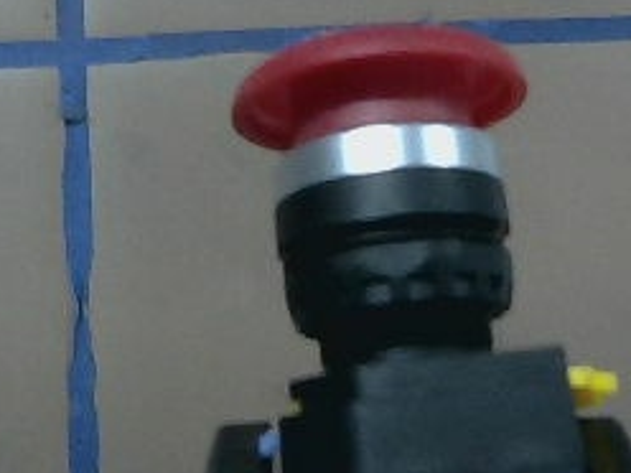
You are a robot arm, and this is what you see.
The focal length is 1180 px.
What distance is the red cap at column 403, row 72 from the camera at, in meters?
0.161
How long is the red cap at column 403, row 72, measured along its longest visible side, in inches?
1.5
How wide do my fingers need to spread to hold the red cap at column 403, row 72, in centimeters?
1.3
